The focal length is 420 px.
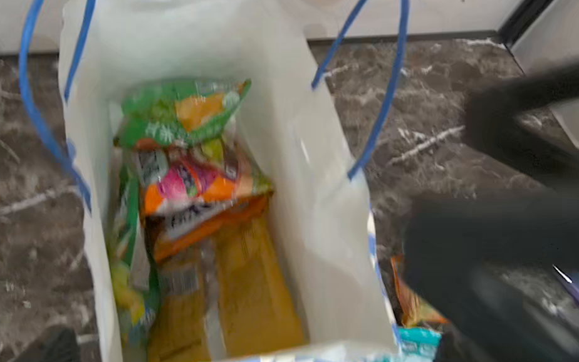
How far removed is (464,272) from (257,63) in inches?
14.04

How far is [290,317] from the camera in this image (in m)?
0.404

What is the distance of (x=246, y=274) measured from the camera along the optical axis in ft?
1.416

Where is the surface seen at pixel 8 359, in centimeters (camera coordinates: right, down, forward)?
(-27.3, 16.0, 41.6)

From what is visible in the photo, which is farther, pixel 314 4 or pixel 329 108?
pixel 314 4

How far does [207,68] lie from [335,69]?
31.3 centimetres

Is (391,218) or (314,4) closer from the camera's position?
(391,218)

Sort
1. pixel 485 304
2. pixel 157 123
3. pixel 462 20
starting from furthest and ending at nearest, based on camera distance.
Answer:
1. pixel 462 20
2. pixel 157 123
3. pixel 485 304

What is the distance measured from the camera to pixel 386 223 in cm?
58.4

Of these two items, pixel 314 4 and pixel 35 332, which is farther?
pixel 314 4

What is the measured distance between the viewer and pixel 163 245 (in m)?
0.430

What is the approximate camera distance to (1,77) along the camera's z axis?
53.4cm

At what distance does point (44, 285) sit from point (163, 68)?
25.1 cm

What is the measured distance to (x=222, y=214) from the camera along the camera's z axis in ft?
1.483

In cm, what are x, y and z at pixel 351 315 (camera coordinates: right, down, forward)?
(3.8, 7.8, 28.9)

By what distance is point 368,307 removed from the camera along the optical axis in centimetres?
26.5

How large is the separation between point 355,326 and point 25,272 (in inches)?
14.33

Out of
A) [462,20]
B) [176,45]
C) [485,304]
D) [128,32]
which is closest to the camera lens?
[485,304]

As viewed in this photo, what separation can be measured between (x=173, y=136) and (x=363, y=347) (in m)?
0.298

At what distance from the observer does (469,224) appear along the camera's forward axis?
2.86 inches

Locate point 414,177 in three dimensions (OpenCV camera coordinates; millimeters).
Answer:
(177, -9, 629)

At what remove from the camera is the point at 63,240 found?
0.472m

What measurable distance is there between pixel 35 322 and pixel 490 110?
1.540ft
